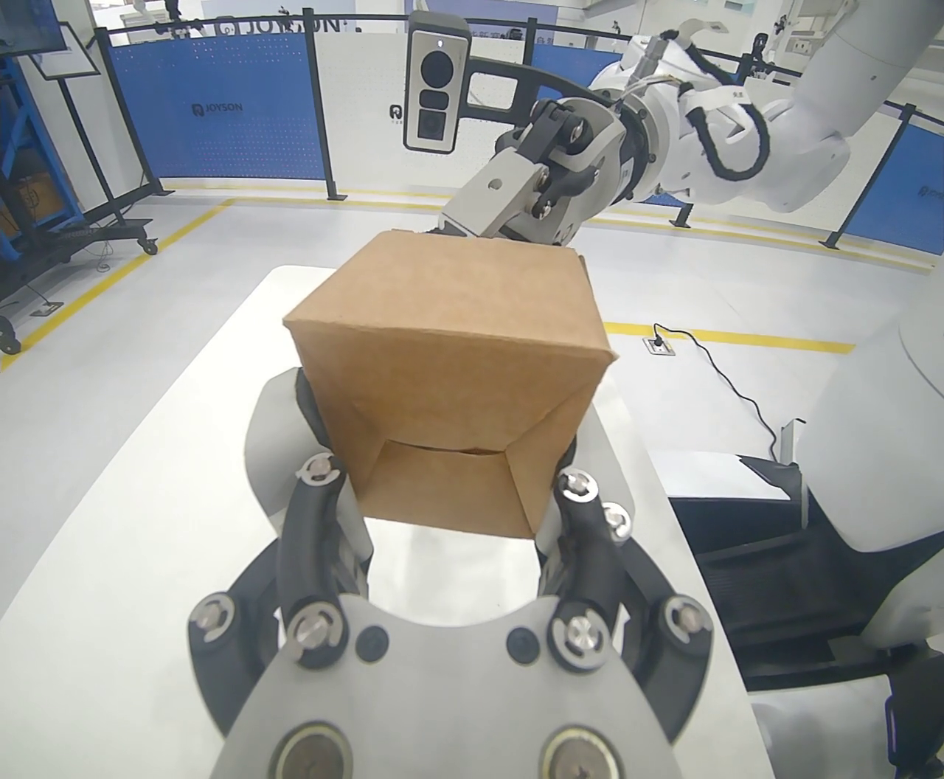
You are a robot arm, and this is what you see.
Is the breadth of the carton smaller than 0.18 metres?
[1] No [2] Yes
2
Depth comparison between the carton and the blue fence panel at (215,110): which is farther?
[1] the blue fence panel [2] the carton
1
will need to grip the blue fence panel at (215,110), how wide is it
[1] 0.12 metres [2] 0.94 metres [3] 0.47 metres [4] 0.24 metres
2
